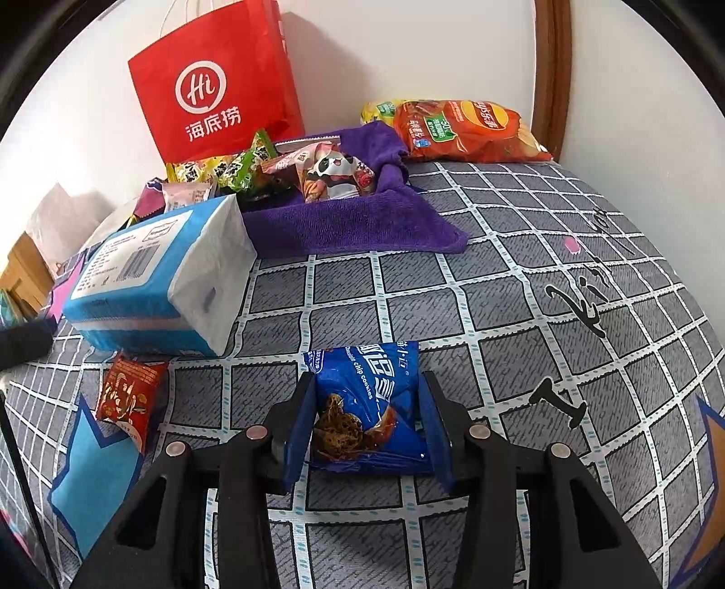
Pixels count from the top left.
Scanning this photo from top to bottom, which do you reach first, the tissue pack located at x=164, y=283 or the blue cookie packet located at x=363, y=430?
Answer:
the tissue pack
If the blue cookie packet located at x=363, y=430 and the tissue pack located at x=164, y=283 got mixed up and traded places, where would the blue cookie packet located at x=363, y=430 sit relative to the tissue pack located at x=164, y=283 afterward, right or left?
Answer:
left
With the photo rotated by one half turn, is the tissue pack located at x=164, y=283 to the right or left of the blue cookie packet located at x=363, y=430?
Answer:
right
